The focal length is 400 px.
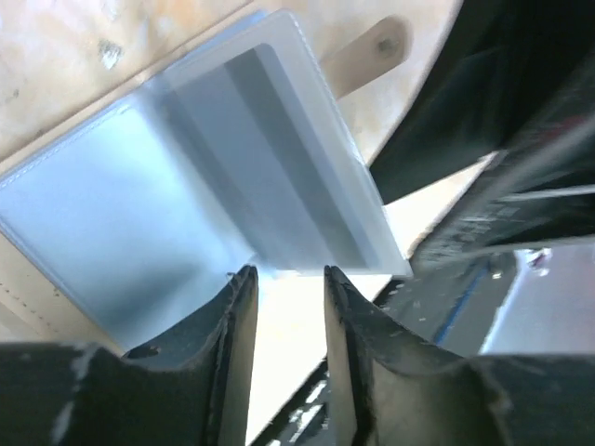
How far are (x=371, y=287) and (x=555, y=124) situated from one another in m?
0.143

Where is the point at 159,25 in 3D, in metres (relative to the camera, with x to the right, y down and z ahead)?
(-0.051, -0.073, 0.146)

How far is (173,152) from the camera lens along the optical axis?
0.147m

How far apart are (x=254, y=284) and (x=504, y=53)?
123 millimetres

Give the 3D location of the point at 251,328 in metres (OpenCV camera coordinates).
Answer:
(-0.013, 0.030, 0.115)

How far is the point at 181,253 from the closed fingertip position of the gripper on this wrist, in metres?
0.042

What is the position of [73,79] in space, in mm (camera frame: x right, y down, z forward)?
(-72, -46, 126)

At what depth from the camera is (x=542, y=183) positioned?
13.2 cm

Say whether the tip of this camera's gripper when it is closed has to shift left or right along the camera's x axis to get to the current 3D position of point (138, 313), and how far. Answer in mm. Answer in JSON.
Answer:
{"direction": "left", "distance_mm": 53}

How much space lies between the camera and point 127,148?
13.5cm

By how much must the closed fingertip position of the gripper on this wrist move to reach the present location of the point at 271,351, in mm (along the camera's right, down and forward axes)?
(-10, 40, 35)

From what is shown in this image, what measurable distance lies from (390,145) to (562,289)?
482mm

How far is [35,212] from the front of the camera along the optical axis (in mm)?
117

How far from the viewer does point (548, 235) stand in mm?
146

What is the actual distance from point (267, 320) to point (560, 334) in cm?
47.5

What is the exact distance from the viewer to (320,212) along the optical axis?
14.2 centimetres

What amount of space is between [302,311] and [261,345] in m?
0.028

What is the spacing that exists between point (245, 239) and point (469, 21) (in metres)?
0.119

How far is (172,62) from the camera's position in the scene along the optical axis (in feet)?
0.488

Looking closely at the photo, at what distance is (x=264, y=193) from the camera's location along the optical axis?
150 millimetres

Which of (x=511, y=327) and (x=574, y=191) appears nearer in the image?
(x=574, y=191)

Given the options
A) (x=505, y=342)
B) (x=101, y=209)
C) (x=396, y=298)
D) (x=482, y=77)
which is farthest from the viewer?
(x=505, y=342)

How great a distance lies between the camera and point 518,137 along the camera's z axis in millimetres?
123

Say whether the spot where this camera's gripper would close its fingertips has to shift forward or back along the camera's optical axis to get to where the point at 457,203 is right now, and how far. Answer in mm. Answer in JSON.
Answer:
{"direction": "back", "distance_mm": 20}

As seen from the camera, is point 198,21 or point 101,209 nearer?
point 101,209

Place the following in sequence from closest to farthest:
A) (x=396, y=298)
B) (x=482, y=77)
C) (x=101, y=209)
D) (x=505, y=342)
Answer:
(x=101, y=209) → (x=482, y=77) → (x=396, y=298) → (x=505, y=342)

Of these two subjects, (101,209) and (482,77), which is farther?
(482,77)
